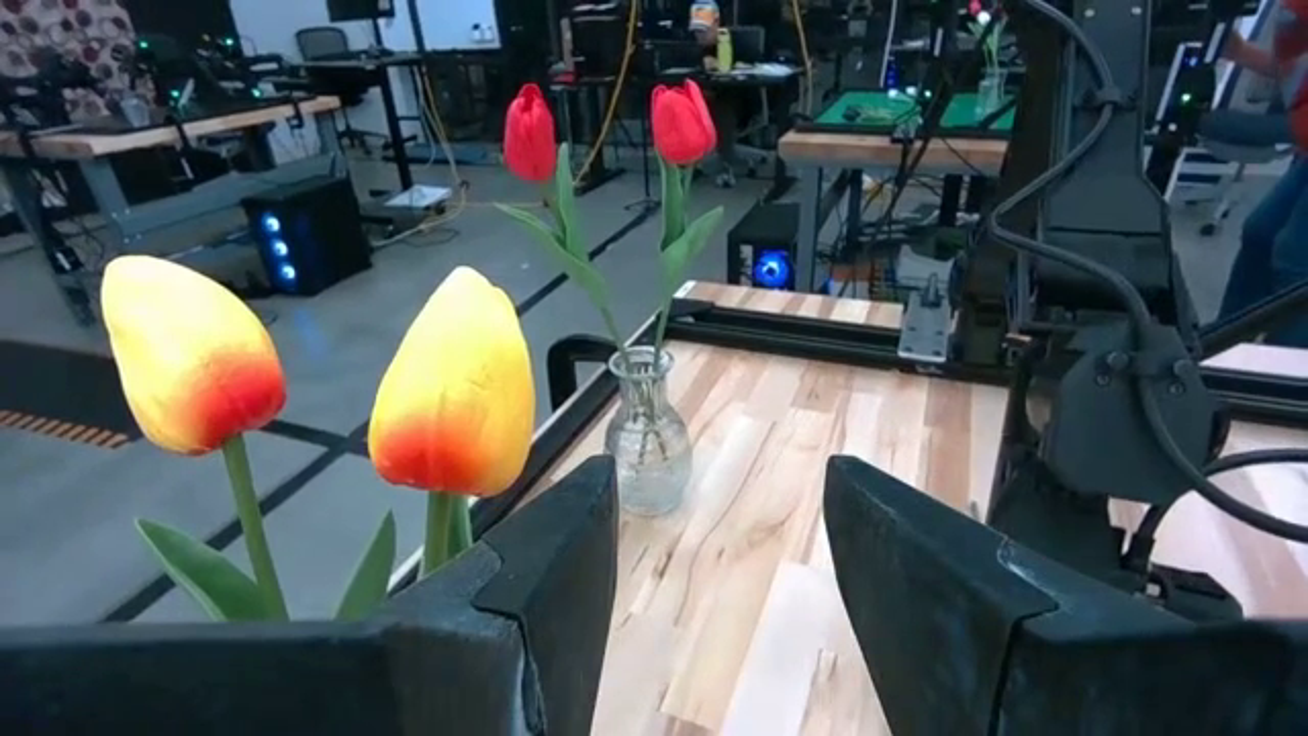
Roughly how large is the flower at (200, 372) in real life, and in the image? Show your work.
True size ≈ 4.3 cm
Edges: (163, 260), (223, 441)
Apparent size = √((223 − 163)² + (441 − 260)²) = 191 px
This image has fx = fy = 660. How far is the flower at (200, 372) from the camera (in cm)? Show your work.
Distance = focal length × true size ÷ apparent size = 660 × 4.3 ÷ 191 = 14.9 cm
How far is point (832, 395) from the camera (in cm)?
70.7
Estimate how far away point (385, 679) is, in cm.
3.7
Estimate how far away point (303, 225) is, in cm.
316.7
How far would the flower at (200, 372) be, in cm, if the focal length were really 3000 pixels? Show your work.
Distance = focal length × true size ÷ apparent size = 3000 × 4.3 ÷ 191 = 67.5 cm
